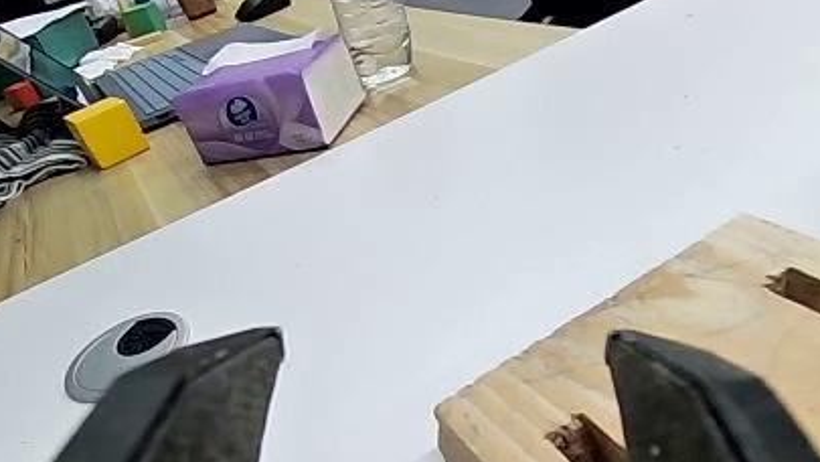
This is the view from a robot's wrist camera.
Would lifting the purple tissue pack straight up in the picture leave it on the right side of the image? Answer: No.
Is the purple tissue pack lost if only the right half of the frame is kept? Answer: Yes.
